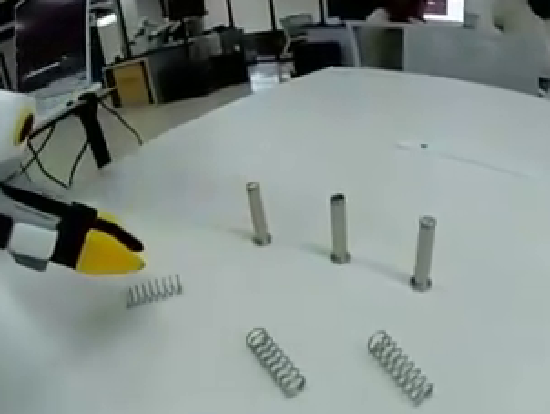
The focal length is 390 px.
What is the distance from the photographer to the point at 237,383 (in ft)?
0.727

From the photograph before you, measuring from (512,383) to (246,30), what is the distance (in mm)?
6187

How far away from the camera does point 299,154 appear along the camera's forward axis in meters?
0.542

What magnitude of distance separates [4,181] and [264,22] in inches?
237.90

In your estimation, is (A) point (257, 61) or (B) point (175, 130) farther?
(A) point (257, 61)

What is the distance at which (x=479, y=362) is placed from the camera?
0.207 m

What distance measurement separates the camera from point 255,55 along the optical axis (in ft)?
17.930

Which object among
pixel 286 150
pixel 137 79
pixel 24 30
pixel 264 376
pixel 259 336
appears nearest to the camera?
pixel 264 376

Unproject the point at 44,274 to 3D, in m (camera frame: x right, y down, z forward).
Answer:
(-0.262, 0.061, 0.378)

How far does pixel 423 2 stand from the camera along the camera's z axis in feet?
5.802

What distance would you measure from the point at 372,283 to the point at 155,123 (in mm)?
4086

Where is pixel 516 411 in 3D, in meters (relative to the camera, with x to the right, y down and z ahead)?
(0.144, 0.111, 0.170)

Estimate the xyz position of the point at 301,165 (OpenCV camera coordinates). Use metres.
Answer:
(0.034, -0.056, 0.506)

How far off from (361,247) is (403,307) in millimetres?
82

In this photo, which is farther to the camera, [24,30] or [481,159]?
[24,30]

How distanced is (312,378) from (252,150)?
0.415m

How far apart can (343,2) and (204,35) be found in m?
1.917

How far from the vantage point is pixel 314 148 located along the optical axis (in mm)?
554

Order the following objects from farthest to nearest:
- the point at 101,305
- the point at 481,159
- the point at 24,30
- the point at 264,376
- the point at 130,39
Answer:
the point at 130,39 → the point at 24,30 → the point at 481,159 → the point at 101,305 → the point at 264,376

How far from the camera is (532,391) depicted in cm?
17.9

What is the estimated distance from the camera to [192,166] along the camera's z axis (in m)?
0.562

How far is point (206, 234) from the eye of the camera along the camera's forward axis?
38.5cm

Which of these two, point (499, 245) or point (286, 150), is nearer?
point (499, 245)
